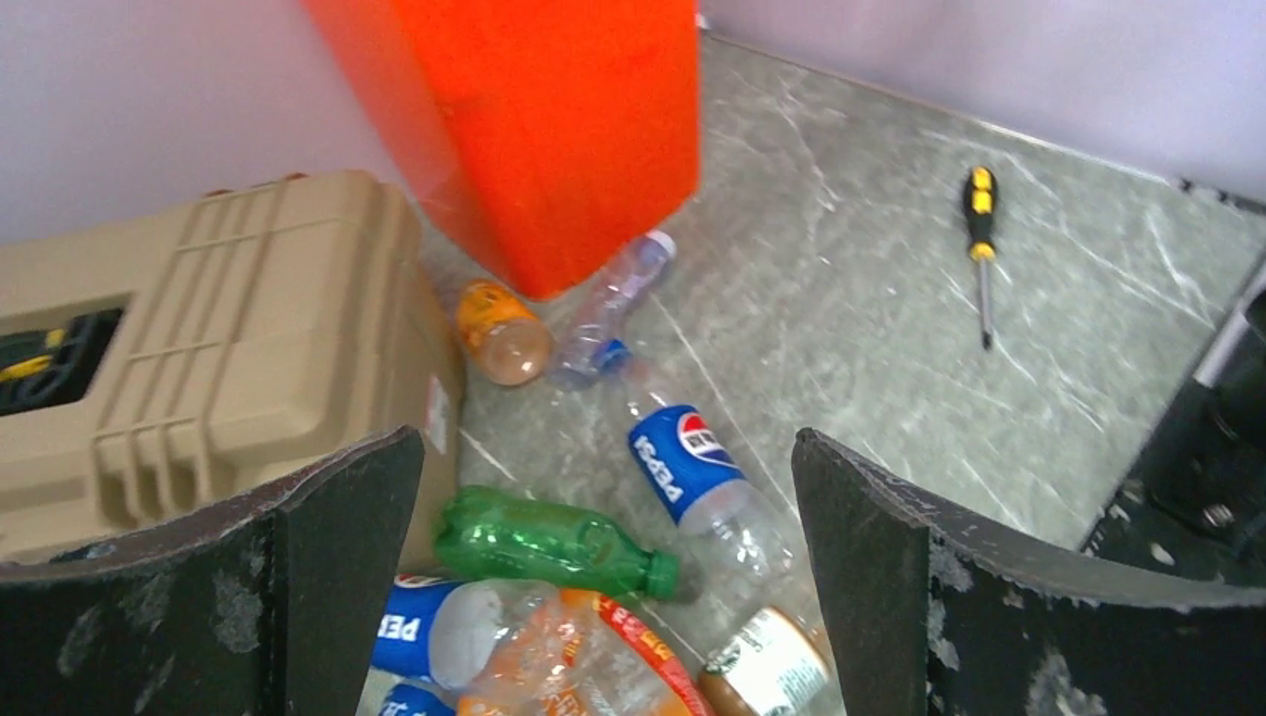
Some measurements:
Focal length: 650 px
If someone said the green bottle @ column 512, row 537 is to the right of the yellow-and-black screwdriver @ column 983, row 182 in this photo, would they be wrong?
yes

If the arms must not cross, with one working from the image's left and the other from its right, which object goes to the left arm, the yellow-and-black screwdriver @ column 983, row 182 or the green bottle @ column 512, row 537?
the green bottle

